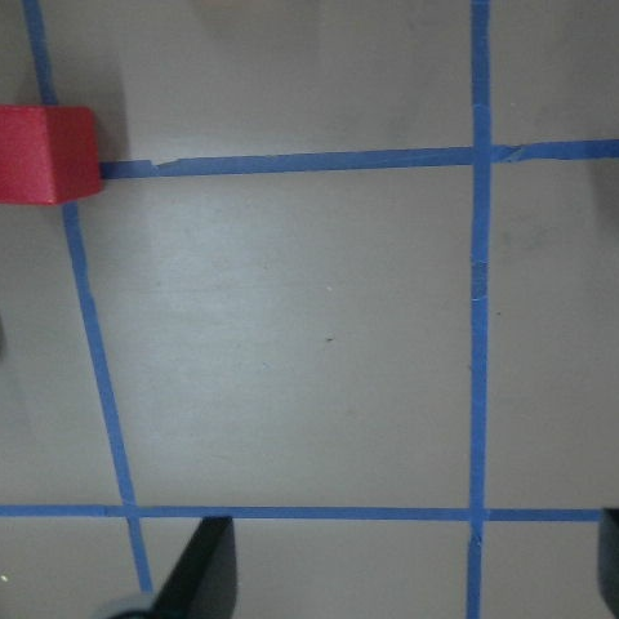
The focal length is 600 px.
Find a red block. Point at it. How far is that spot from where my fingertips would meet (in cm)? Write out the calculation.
Where the fingertips would meet: pixel (412, 525), depth ≈ 16.0 cm
Red block: pixel (26, 154), depth ≈ 30.3 cm
Forward = object depth - fingertip depth = 30.3 - 16.0 = 14.3 cm
Right of the fingertips ≈ -18.5 cm
Down from the fingertips ≈ -13.6 cm
Distance = sqrt(forward^2 + right^2 + down^2) = sqrt(14.3^2 + (-18.5)^2 + (-13.6)^2) = 27.0 cm
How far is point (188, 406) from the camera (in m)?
0.40
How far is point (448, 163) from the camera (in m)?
0.34
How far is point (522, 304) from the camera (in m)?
0.36
